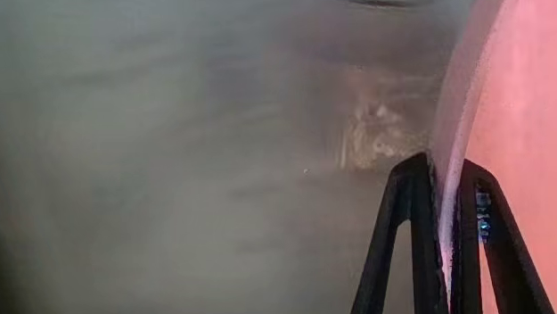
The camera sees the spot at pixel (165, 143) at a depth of 347 mm.
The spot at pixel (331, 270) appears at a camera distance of 370 mm.
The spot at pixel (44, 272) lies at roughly 351 mm from the camera.
